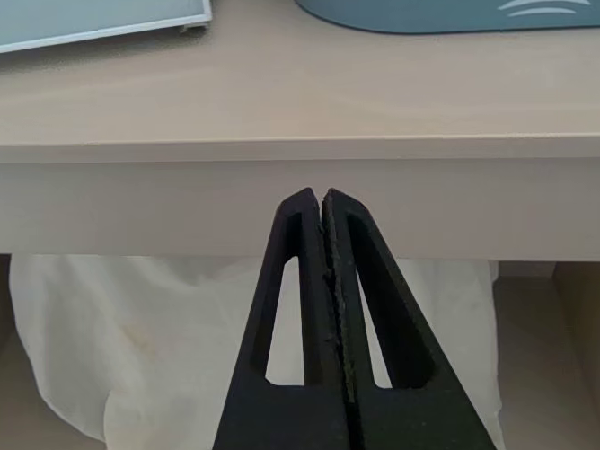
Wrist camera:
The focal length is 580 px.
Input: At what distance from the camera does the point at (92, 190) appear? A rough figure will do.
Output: It's 36 cm away.
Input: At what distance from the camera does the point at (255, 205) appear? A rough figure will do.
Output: It's 36 cm away.
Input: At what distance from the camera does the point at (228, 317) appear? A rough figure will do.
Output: It's 59 cm away.
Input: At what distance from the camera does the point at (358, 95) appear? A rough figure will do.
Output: It's 35 cm away.
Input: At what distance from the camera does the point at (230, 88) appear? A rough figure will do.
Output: It's 37 cm away.
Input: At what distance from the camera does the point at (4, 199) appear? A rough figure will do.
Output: It's 37 cm away.
